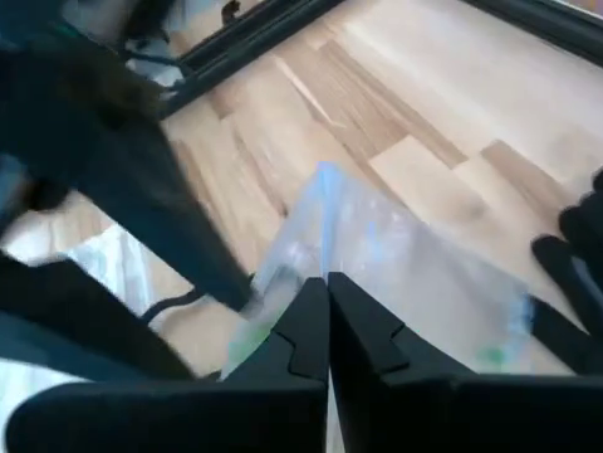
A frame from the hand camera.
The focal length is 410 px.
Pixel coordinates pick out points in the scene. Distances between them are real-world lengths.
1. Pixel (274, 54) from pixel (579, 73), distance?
Approx. 11.9 inches.
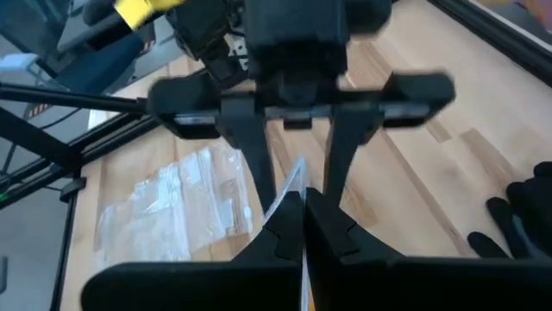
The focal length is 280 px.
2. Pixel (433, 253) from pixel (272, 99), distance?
Approx. 9.3 inches.
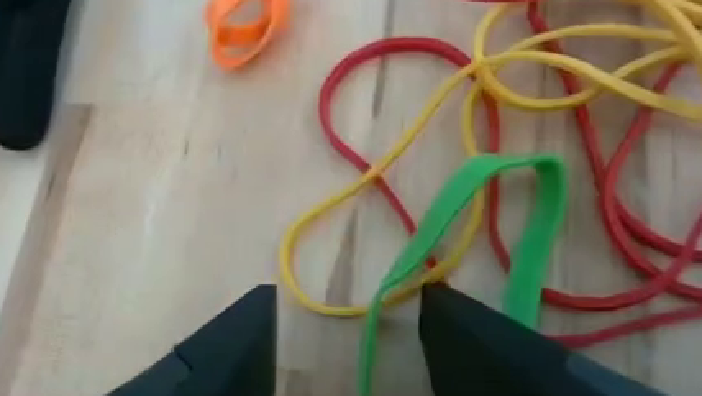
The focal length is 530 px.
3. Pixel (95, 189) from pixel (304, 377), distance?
Approx. 2.7 inches.
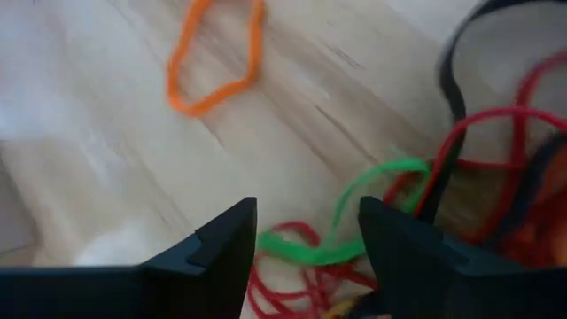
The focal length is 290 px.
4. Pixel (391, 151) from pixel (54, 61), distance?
Approx. 8.6 inches.
